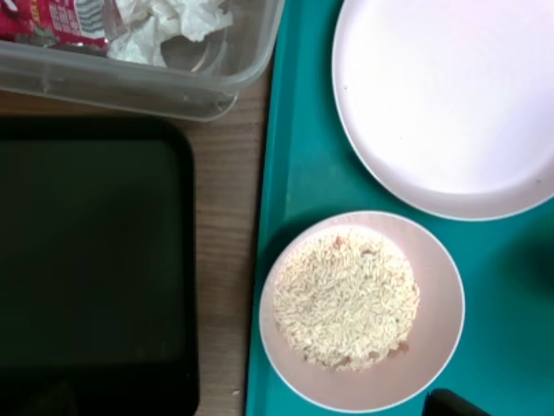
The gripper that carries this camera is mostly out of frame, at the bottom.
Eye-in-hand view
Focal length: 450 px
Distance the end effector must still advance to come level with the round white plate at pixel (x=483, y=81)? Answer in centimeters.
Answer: That'd be 23.1 centimeters.
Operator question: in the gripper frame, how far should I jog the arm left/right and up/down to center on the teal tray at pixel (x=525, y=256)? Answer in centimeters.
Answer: Move 19.1 centimeters to the right and 6.7 centimeters down.
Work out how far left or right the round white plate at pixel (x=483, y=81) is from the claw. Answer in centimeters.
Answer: My estimate is 14.9 centimeters to the right.
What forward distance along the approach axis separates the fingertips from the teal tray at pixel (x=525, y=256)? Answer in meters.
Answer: About 0.203 meters, forward only.
